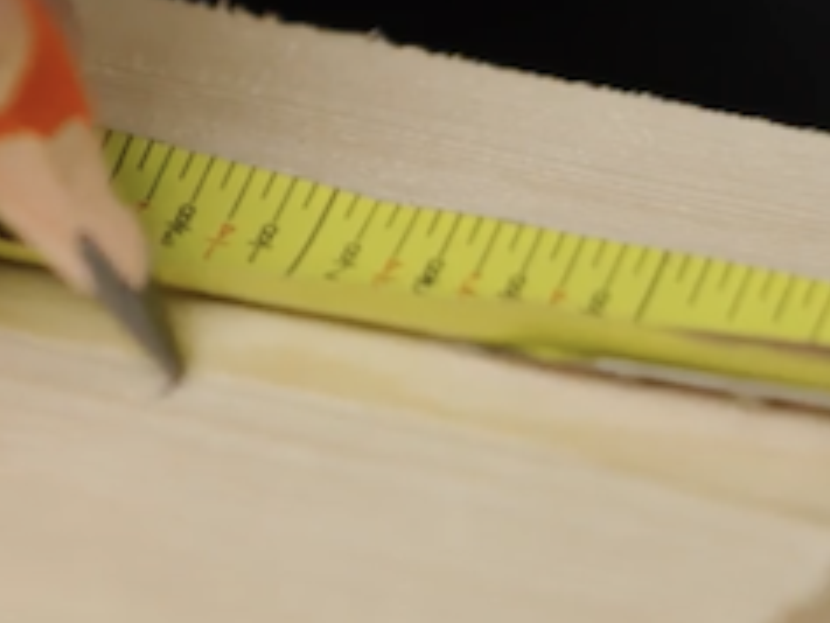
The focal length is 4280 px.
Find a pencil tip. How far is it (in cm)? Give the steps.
Position in the image: (134, 313)
Opposite edges: (82, 239), (183, 372)
Size in pixels = √((183 − 82)² + (372 − 239)²) = 167 px
True size ≈ 1.1 cm
Depth = focal length × true size ÷ size in pixels = 4280 × 1.1 ÷ 167 = 28.2 cm
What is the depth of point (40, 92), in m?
0.277
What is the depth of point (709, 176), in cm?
32.1
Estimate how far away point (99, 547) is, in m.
0.259
